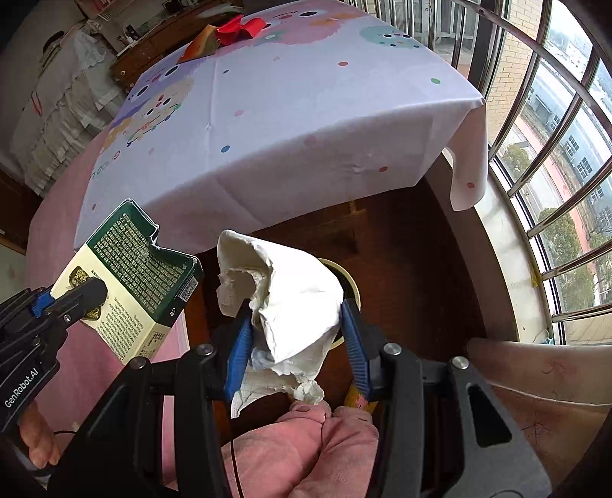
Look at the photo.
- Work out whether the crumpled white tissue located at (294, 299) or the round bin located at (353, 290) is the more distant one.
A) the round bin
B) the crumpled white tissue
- A) the round bin
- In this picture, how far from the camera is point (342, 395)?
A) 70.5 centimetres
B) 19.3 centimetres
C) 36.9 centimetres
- A) 70.5 centimetres
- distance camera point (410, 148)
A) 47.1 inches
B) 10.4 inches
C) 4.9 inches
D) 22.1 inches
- B) 10.4 inches
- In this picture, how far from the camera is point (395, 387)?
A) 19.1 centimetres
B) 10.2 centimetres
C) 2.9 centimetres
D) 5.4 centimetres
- D) 5.4 centimetres
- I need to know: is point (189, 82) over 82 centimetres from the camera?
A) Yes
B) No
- B) No
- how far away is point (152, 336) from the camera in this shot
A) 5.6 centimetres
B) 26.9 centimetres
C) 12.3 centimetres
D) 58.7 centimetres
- C) 12.3 centimetres
